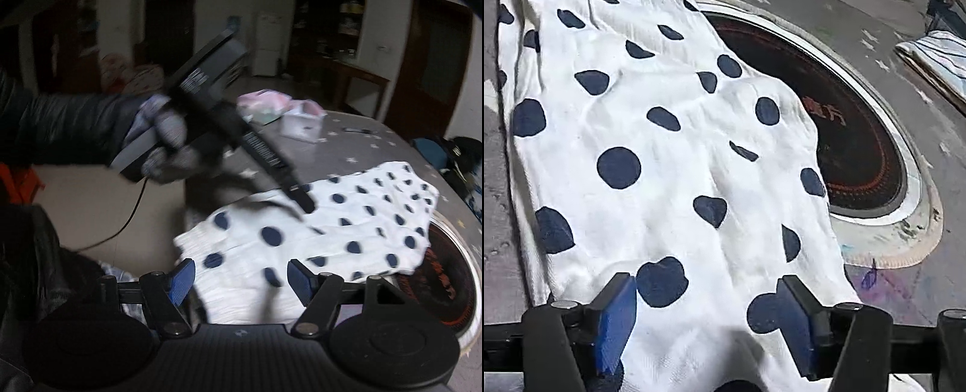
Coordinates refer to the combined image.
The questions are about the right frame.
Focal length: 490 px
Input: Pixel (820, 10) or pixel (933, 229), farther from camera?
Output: Pixel (820, 10)
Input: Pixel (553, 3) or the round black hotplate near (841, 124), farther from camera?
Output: The round black hotplate near (841, 124)
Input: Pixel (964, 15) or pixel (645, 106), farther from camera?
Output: Pixel (964, 15)
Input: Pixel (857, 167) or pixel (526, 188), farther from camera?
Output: Pixel (857, 167)
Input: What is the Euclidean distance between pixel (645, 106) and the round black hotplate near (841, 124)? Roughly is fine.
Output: About 21 cm
